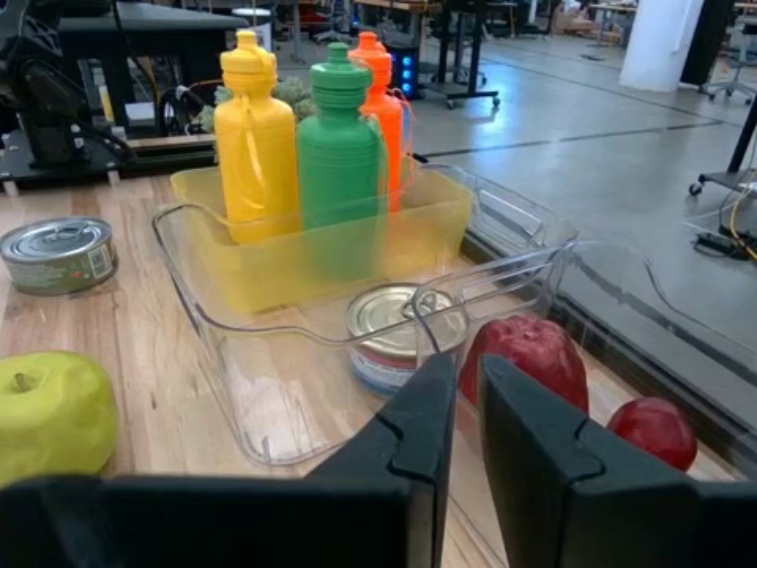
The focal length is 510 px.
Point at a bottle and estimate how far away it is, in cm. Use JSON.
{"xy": [390, 111], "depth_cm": 50.3}
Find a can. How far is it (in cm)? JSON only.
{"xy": [57, 251], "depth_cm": 42.8}
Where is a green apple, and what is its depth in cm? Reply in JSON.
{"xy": [29, 420], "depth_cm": 24.2}
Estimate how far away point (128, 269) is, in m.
0.477
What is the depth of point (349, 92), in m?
0.402
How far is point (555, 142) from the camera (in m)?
4.066
